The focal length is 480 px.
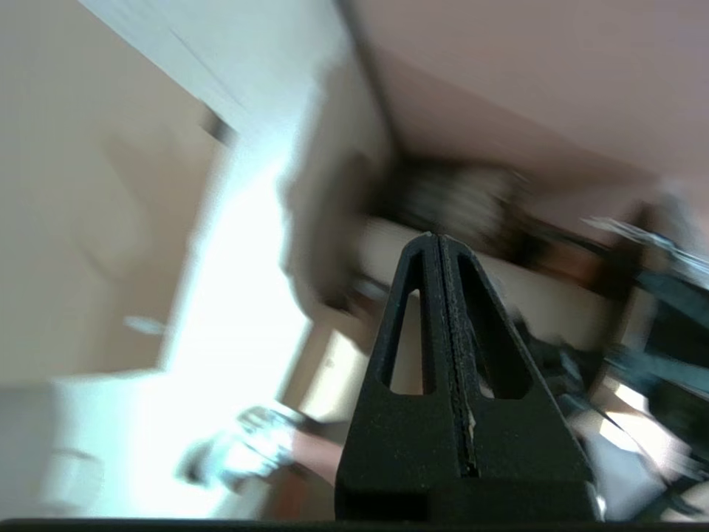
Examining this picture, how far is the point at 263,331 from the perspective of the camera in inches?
40.97

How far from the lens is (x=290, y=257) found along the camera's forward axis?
1.024 meters

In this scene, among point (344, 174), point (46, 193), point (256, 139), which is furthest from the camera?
point (344, 174)

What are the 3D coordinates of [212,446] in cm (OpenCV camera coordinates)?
(-29.6, 37.8, 102.8)

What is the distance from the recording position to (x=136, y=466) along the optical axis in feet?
2.764

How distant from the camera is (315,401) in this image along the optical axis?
4.286 feet

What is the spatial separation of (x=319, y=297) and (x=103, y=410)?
1.890ft

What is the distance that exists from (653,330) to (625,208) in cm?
36.6

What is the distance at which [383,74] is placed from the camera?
1027 millimetres

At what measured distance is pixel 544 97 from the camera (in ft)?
2.806

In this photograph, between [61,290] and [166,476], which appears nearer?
[61,290]

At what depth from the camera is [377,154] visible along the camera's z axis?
120.9cm

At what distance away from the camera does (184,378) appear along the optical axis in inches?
34.42

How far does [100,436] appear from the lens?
73.9cm

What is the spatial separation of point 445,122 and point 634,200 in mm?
453

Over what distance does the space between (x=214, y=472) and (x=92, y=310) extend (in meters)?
0.682

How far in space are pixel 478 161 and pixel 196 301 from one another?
2.404ft

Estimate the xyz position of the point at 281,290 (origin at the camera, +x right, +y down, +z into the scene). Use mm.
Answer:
(-154, 51, 1044)

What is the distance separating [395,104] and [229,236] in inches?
20.66

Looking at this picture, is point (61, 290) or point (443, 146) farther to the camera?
point (443, 146)

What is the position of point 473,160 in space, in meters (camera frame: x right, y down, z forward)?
(0.293, -0.261, 1.173)

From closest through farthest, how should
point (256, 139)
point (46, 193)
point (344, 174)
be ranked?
point (46, 193) < point (256, 139) < point (344, 174)
